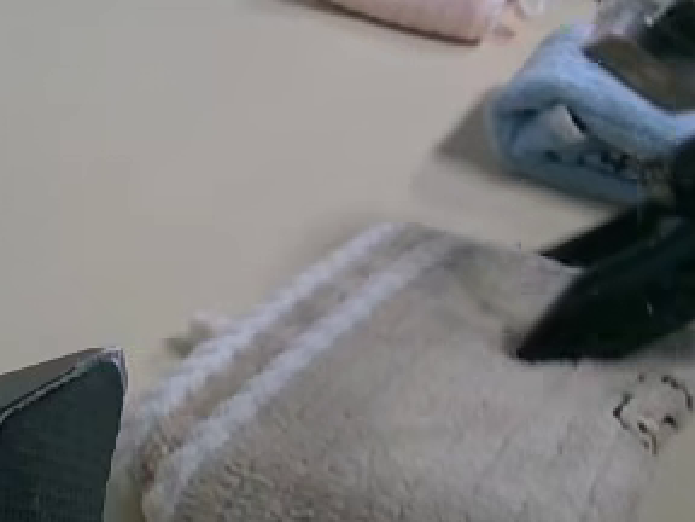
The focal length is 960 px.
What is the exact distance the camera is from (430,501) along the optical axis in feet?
0.684

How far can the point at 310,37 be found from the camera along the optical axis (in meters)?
0.579

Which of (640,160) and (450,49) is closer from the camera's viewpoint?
(640,160)

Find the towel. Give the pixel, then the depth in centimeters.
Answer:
(404,467), 21.7 centimeters

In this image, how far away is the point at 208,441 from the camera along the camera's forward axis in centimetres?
22.3

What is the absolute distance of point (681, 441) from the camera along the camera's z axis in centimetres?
29.5

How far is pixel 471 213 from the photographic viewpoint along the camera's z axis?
409 mm

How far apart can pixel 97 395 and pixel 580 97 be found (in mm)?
365

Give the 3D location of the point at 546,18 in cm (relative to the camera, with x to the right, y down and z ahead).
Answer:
(14.4, -17.6, 69.1)

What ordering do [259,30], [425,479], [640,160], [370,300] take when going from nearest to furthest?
1. [425,479]
2. [370,300]
3. [640,160]
4. [259,30]

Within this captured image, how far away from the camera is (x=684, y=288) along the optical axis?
28.4 centimetres

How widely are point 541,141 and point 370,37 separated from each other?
0.197m

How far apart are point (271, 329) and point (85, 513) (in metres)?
0.180

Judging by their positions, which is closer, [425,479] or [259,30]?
[425,479]

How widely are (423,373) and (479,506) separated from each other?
0.183ft

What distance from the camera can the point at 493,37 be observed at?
2.090 feet

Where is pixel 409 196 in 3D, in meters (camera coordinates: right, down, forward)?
(0.026, -0.028, 0.414)

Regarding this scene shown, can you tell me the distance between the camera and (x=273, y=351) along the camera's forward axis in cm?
26.0
